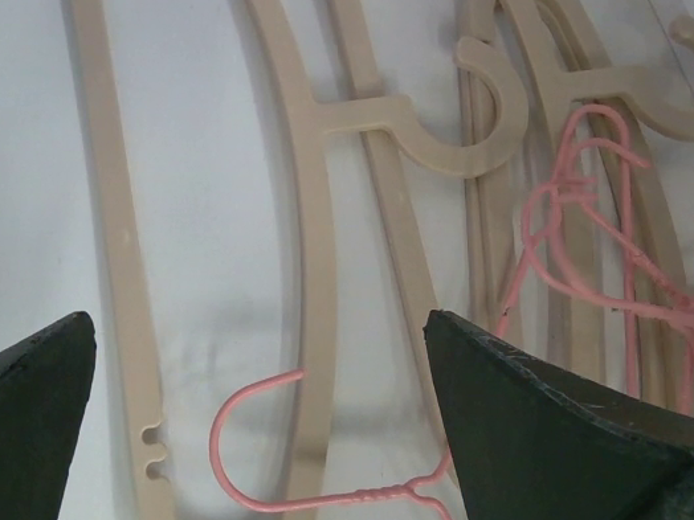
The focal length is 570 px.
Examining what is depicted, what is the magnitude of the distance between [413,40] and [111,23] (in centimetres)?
17.2

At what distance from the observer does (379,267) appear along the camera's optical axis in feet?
1.00

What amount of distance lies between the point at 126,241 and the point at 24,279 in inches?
2.00

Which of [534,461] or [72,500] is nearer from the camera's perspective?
[534,461]

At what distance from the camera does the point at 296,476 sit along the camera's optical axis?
0.865ft

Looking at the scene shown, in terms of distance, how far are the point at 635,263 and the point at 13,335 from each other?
1.068 feet

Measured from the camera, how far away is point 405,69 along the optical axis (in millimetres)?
337

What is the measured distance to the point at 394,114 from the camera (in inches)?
12.45

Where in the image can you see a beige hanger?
(318,269)

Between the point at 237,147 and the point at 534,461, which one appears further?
the point at 237,147

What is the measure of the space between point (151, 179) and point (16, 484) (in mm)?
204

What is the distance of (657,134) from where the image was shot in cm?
37.4

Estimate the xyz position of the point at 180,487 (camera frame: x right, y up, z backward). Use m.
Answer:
(-0.076, -0.105, -0.253)

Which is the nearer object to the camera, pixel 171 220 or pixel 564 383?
pixel 564 383

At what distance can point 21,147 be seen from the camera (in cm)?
26.3

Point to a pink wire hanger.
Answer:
[216, 449]

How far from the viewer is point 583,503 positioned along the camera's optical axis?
0.08 meters

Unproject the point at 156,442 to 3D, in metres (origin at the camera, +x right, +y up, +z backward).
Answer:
(-0.087, -0.084, -0.251)

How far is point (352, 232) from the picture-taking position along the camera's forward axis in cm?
30.4
